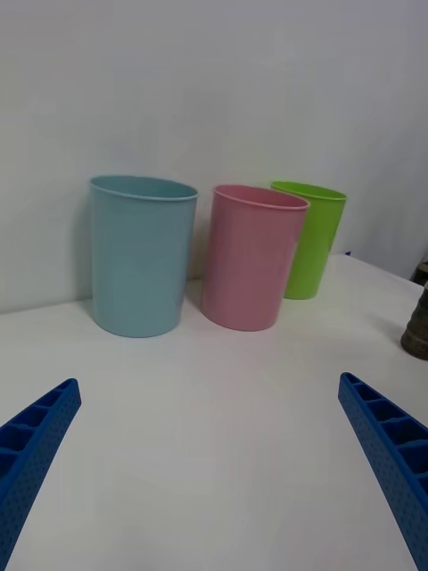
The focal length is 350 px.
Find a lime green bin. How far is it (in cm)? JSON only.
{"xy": [320, 225], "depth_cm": 66.2}
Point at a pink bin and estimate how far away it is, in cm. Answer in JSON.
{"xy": [251, 246], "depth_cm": 51.5}
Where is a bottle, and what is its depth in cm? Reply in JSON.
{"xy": [415, 340], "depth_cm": 56.8}
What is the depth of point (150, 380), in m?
0.443
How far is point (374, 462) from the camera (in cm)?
11.2
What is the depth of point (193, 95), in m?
0.559
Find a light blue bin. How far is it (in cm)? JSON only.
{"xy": [140, 241], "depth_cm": 45.3}
